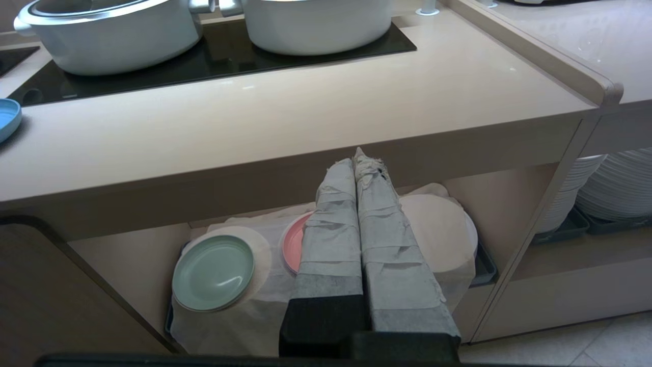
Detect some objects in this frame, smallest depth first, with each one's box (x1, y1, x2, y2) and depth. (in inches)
1. blue bowl: [0, 99, 22, 143], 21.1 in
2. silver cooking pot: [14, 0, 215, 75], 23.0 in
3. silver cooking pot: [219, 0, 393, 56], 23.3 in
4. black induction cooktop: [9, 20, 417, 106], 27.7 in
5. green plate: [172, 235, 255, 311], 30.6 in
6. dark gray tray: [470, 241, 497, 287], 30.7 in
7. white plate: [464, 211, 479, 246], 31.8 in
8. pink plate: [281, 212, 313, 274], 32.1 in
9. white plate: [179, 226, 272, 307], 32.3 in
10. dark gray tray: [578, 208, 652, 235], 33.8 in
11. dark gray tray: [531, 206, 589, 245], 34.0 in

